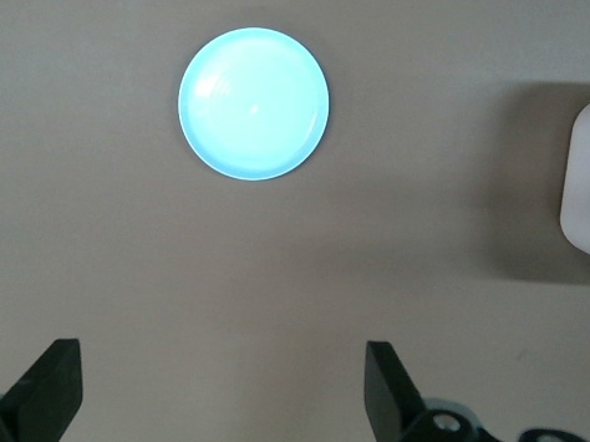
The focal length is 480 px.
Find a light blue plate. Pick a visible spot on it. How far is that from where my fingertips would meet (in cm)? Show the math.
Where the fingertips would meet: at (222, 368), depth ~ 16.4 cm
Light blue plate: at (253, 87), depth ~ 60.9 cm
Ahead = object depth - fingertip depth = 60.9 - 16.4 = 44.5 cm
Right of the fingertips ~ 1.1 cm
Down from the fingertips ~ -18.6 cm
Straight-line distance = sqrt(ahead**2 + right**2 + down**2) = sqrt(44.5**2 + 1.1**2 + (-18.6)**2) = 48.2 cm
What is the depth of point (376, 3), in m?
0.60
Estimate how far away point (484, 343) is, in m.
0.65
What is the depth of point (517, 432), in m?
0.67
